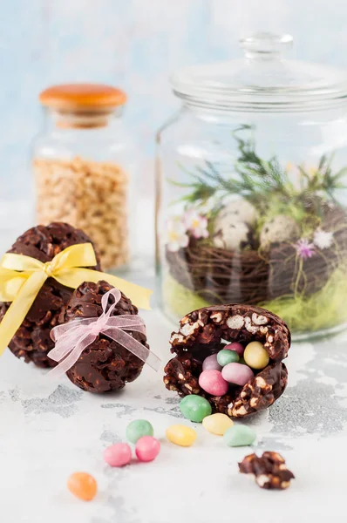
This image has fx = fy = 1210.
**Question:** What's the distance from my viewpoint to the pink ribbon bow @ 91,330? Reply in plain English.
**Answer:** From the viewpoint of this photo, the pink ribbon bow @ 91,330 is 820 millimeters away.

**Question:** Distance of the broken chocolate egg half @ 213,339 from the lens? Reply in plain English.
**Answer:** In camera coordinates, the broken chocolate egg half @ 213,339 has a depth of 825 millimeters.

**Question:** hey which is further back, the green candy @ 195,408 or the point at 37,148
Reply in plain English.
**Answer:** For the green candy @ 195,408 versus the point at 37,148, the deeper object is the point at 37,148.

**Question:** If I'm looking through this camera, how far away is the orange cork lid @ 82,97? Reply in plain English.
**Answer:** The orange cork lid @ 82,97 has a depth from the camera of 1037 millimeters.

**Question:** What depth does the camera see the chocolate egg with pink bow @ 104,349 at? Reply in plain English.
**Answer:** The chocolate egg with pink bow @ 104,349 lies at roughly 821 millimeters from the camera.

**Question:** Check: the glass jar @ 87,167 nearer than 450 millimeters to camera?
**Answer:** no

**Question:** Could you tell me how far apart the pink ribbon bow @ 91,330 and the glass jar @ 87,167 really are? Reply in plain English.
**Answer:** A string stretched from the pink ribbon bow @ 91,330 to the glass jar @ 87,167 would measure 274 millimeters.

